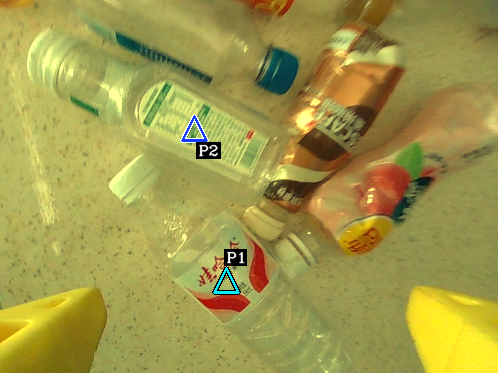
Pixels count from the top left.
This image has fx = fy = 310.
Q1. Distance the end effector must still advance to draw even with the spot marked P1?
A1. 81 mm.

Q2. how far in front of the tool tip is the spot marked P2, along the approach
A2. 107 mm.

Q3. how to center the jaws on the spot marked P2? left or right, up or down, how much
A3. Left by 34 mm, up by 25 mm.

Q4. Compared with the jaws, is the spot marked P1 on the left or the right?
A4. Left.

